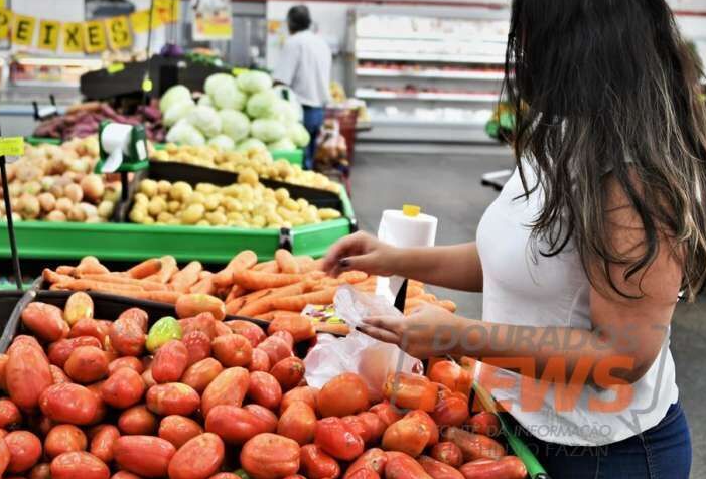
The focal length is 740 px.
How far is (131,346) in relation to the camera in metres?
1.61

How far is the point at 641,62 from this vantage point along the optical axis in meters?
1.23

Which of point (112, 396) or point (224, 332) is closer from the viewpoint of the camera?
point (112, 396)

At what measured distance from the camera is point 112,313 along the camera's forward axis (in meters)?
1.88

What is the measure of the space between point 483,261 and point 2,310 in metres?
1.21

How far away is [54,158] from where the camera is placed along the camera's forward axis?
12.5 ft

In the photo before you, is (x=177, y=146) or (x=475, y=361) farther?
(x=177, y=146)

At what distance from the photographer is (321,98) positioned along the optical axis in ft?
25.9

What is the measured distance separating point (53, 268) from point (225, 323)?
5.40 feet

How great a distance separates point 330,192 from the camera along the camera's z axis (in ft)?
12.7

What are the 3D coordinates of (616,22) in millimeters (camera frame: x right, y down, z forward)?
(438, -361, 1233)

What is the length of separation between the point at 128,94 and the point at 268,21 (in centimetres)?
659

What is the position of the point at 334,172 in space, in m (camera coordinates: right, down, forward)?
(-0.18, -0.68, 7.54)

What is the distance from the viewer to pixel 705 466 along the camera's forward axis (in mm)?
3149

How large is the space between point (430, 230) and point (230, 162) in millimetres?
2454

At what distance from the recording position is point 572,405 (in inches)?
54.9

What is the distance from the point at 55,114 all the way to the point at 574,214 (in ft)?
19.5

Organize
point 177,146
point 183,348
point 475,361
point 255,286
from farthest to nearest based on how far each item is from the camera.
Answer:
point 177,146 → point 255,286 → point 475,361 → point 183,348

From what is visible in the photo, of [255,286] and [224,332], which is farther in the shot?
[255,286]

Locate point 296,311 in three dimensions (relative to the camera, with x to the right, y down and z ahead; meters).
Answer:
(-0.19, 0.24, 2.45)

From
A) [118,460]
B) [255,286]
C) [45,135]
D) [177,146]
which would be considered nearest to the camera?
[118,460]

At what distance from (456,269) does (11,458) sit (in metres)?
1.05

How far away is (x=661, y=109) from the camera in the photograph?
124 cm
